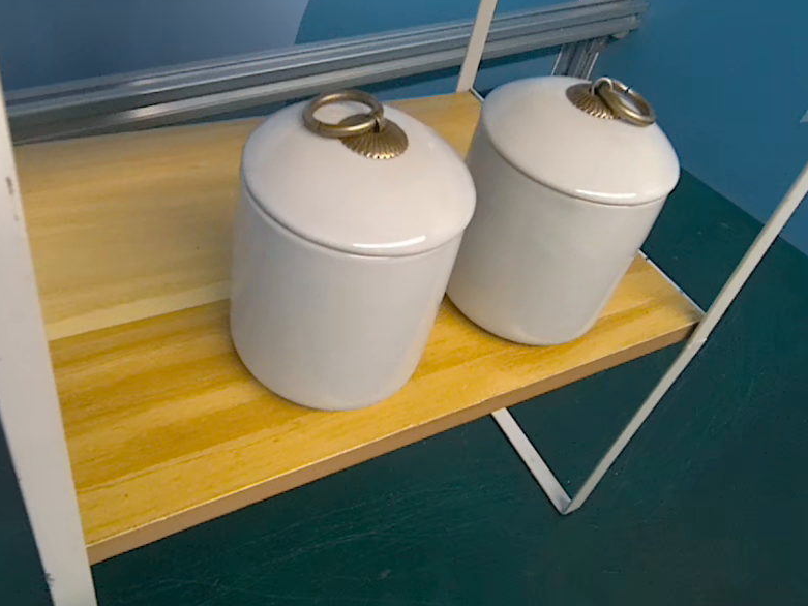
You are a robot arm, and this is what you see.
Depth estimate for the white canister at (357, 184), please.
Around 19.7 centimetres.
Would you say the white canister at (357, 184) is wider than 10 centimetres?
no
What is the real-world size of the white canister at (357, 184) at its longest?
I'd say 9.4 centimetres.
